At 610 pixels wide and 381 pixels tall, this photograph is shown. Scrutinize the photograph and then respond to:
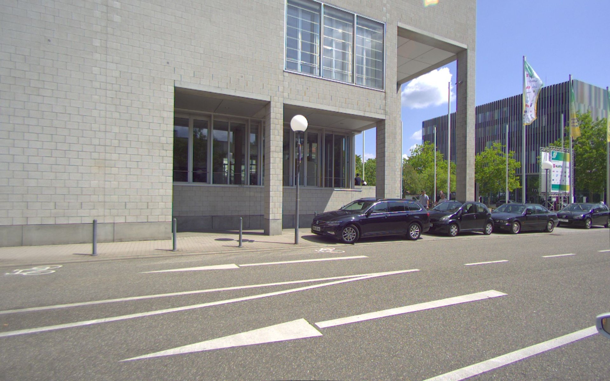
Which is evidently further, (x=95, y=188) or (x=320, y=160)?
(x=320, y=160)

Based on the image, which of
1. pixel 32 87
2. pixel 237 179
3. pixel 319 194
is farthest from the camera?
pixel 237 179

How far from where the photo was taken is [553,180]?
24.0m

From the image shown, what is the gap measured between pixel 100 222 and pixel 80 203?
2.39 feet

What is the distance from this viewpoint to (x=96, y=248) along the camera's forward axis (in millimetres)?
7675

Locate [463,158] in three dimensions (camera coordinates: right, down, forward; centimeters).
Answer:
(822, -171, 1643)

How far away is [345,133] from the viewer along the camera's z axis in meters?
16.6

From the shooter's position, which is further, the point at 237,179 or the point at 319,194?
the point at 237,179

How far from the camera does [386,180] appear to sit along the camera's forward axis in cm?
1400

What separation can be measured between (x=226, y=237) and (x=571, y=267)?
888 centimetres

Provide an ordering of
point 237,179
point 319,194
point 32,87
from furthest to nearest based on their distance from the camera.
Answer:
1. point 237,179
2. point 319,194
3. point 32,87

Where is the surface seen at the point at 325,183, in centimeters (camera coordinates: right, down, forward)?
(94, -45, 1614)

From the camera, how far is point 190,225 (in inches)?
493

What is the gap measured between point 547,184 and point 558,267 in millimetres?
21273

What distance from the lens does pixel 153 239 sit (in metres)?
9.19

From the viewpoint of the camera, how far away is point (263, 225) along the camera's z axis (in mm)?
11933

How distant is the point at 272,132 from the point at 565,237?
12.3 m

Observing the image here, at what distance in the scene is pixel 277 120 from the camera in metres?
11.7

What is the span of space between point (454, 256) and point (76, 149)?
34.9 ft

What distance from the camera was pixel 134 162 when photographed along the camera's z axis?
31.4ft

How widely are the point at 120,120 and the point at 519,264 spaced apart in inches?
442

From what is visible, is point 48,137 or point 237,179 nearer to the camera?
point 48,137

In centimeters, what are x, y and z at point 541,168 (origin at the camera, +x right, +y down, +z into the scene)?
(1826, -180, 2435)
